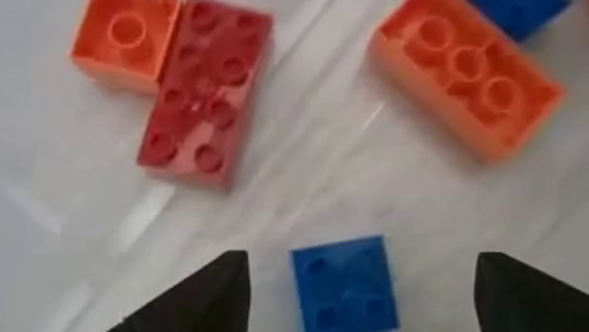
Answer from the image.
Farther one, the spot at pixel (501,162) or the small blue square brick seen at (345,290)? the spot at pixel (501,162)
Need depth of the spot at pixel (236,87) from the camera. around 201 millimeters
Give me the depth of the spot at pixel (82,86). around 222 millimeters
How far is the spot at pixel (557,59) to the small blue square brick seen at (345,290)? around 131 millimeters
